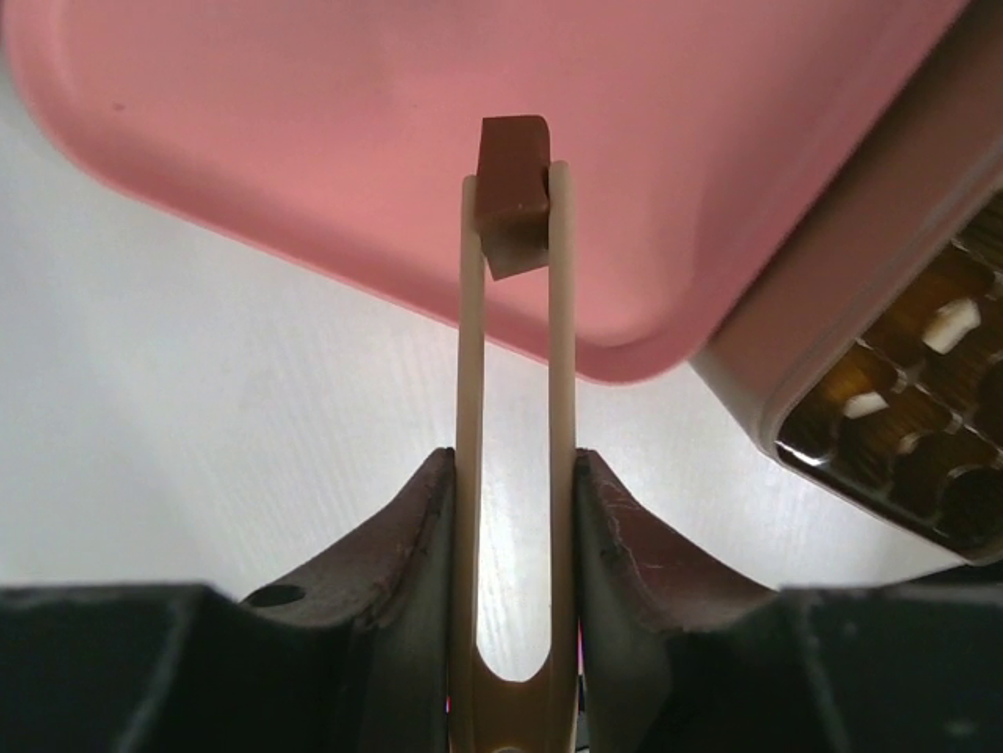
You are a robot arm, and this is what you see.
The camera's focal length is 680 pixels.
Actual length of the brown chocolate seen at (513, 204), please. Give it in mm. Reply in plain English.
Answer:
The length of the brown chocolate seen at (513, 204) is about 34 mm.
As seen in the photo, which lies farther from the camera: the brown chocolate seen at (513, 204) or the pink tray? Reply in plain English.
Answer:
Of the brown chocolate seen at (513, 204) and the pink tray, the camera is farther from the pink tray.
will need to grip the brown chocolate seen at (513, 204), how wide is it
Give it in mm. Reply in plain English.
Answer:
The true width of the brown chocolate seen at (513, 204) is 15 mm.
